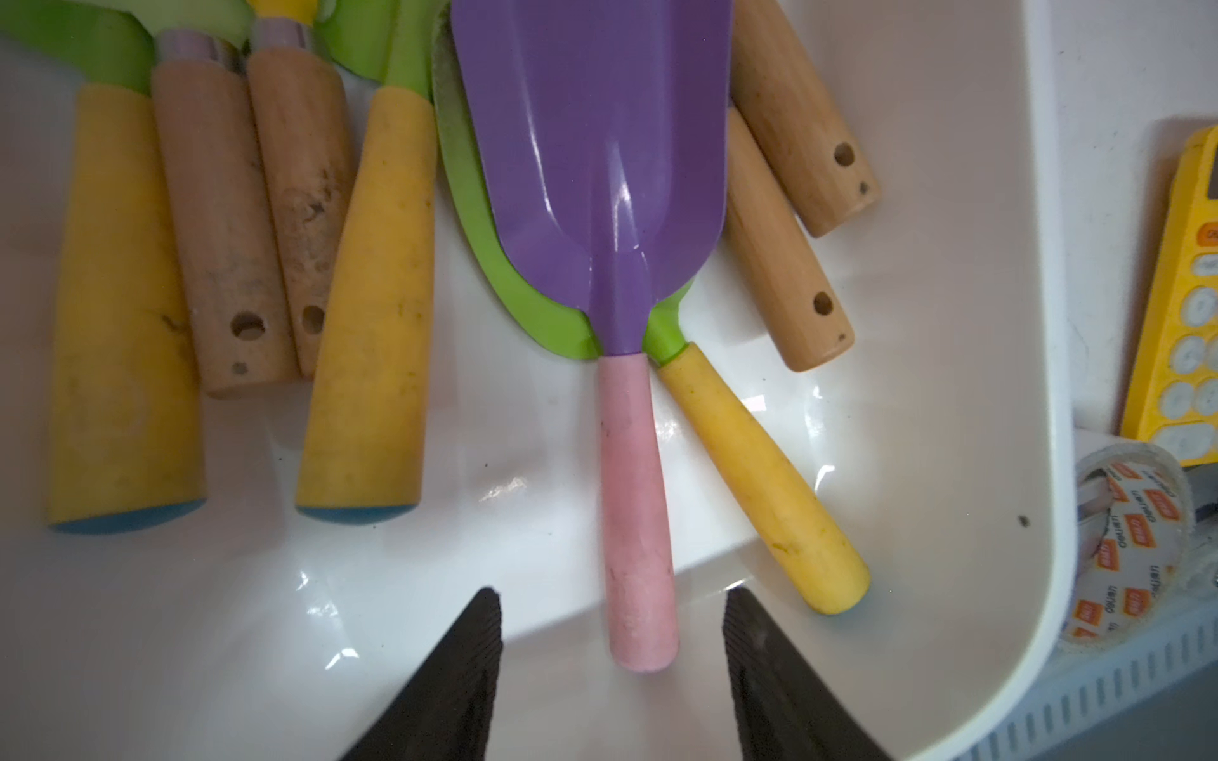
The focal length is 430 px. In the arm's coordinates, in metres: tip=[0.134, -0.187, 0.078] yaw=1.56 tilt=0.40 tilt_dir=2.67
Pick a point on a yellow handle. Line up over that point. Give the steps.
Yellow handle: pixel (805, 540)
Spot straight below the gripper: (578, 499)
Error right in the image ≈ 0.071 m
Error up in the image ≈ -0.005 m
Image right, in the arm's axes = (cos(yaw), sin(yaw)) = (cos(1.56), sin(1.56)) = (0.011, 1.000)
Image up, in the arm's axes = (-sin(yaw), cos(yaw)) = (-1.000, 0.011)
Move = error right · image right + error up · image up = 0.071 · (0.011, 1.000) + (-0.005) · (-1.000, 0.011) = (0.006, 0.071) m
Target = tip + move = (0.134, -0.187) + (0.006, 0.071) = (0.140, -0.116) m
Distance to move = √(0.006² + 0.071²) = 0.071 m
Lined up already (within 0.02 m)? 0.071 ≥ 0.02, so no
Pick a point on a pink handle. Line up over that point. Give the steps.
Pink handle: pixel (640, 593)
Spot straight below the gripper: (578, 499)
Error right in the image ≈ 0.017 m
Error up in the image ≈ -0.020 m
Image right, in the arm's axes = (cos(yaw), sin(yaw)) = (cos(1.56), sin(1.56)) = (0.011, 1.000)
Image up, in the arm's axes = (-sin(yaw), cos(yaw)) = (-1.000, 0.011)
Move = error right · image right + error up · image up = 0.017 · (0.011, 1.000) + (-0.020) · (-1.000, 0.011) = (0.020, 0.017) m
Target = tip + move = (0.134, -0.187) + (0.020, 0.017) = (0.154, -0.170) m
Distance to move = √(0.020² + 0.017²) = 0.026 m
Lined up already (within 0.02 m)? 0.026 ≥ 0.02, so no
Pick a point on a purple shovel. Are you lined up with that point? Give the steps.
Purple shovel: pixel (594, 80)
Spot straight below the gripper: (578, 499)
Error right in the image ≈ 0.002 m
Error up in the image ≈ 0.122 m
Image right, in the arm's axes = (cos(yaw), sin(yaw)) = (cos(1.56), sin(1.56)) = (0.011, 1.000)
Image up, in the arm's axes = (-sin(yaw), cos(yaw)) = (-1.000, 0.011)
Move = error right · image right + error up · image up = 0.002 · (0.011, 1.000) + 0.122 · (-1.000, 0.011) = (-0.122, 0.003) m
Target = tip + move = (0.134, -0.187) + (-0.122, 0.003) = (0.012, -0.184) m
Distance to move = √((-0.122)² + 0.003²) = 0.122 m
Lined up (within 0.02 m)? 0.122 ≥ 0.02, so no
